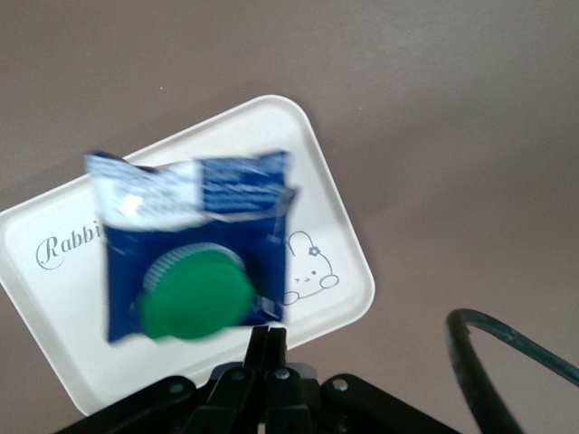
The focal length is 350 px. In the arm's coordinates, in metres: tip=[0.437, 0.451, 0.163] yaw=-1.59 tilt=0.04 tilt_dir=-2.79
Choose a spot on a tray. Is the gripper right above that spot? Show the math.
Tray: at (329, 208)
Where the gripper would land: (276, 257)
Gap right in the image ≈ 0.049 m
Gap up in the image ≈ 0.044 m
Image right, in the arm's axes = (cos(yaw), sin(yaw)) = (cos(-1.59), sin(-1.59)) = (-0.019, -1.000)
Image up, in the arm's axes = (-sin(yaw), cos(yaw)) = (1.000, -0.019)
Move = gap right · image right + gap up · image up = 0.049 · (-0.019, -1.000) + 0.044 · (1.000, -0.019) = (0.043, -0.050) m
Goal = tip + move = (0.437, 0.451) + (0.043, -0.050) = (0.480, 0.401) m
Distance to move = √(0.043² + (-0.050)²) = 0.066 m
Lined up (within 0.02 m)? 0.066 ≥ 0.02, so no
